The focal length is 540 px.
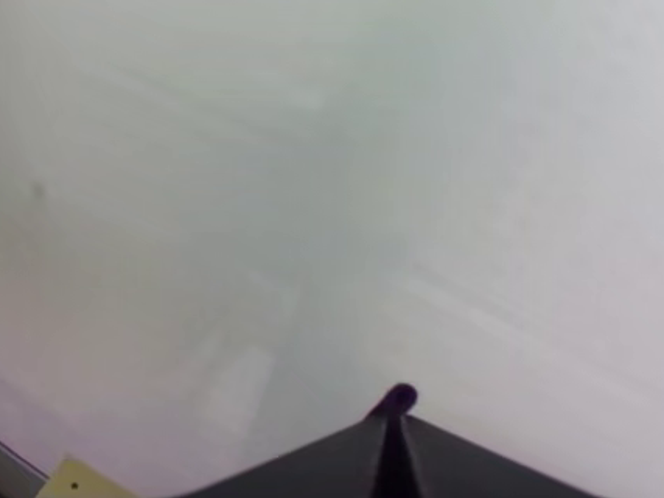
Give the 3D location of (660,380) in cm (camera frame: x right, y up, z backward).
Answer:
(26.9, -10.6, -37.3)

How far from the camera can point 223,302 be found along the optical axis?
0.469 meters

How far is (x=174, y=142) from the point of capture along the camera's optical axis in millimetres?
416

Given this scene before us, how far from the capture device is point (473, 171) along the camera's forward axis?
0.355 m

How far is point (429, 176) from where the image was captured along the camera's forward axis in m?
0.366

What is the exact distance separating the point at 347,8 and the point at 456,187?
0.474 feet

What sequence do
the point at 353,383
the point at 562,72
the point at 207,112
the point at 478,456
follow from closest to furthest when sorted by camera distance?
the point at 478,456 → the point at 562,72 → the point at 207,112 → the point at 353,383

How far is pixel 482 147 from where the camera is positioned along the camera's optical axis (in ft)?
1.136

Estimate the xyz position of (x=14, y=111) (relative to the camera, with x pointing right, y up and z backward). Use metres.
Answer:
(-0.319, 0.141, -0.457)

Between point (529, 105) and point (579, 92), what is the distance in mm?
34

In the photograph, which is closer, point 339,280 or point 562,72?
point 562,72

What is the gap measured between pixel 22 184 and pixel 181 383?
0.269 meters

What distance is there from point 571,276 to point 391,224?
0.455 ft

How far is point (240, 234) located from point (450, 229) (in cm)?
16.8

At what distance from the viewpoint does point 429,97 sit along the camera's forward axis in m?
0.343

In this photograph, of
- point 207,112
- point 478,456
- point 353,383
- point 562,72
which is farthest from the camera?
point 353,383

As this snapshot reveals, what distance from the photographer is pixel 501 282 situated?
38.3 cm

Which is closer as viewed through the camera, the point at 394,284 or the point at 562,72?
the point at 562,72

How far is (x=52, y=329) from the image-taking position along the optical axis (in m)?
0.569

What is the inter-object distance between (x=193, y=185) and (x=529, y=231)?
26.3 centimetres

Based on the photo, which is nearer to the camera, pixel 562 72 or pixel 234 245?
pixel 562 72

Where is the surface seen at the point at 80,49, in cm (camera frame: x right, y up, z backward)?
(-22.0, 17.4, -40.6)

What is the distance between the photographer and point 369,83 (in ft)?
1.153
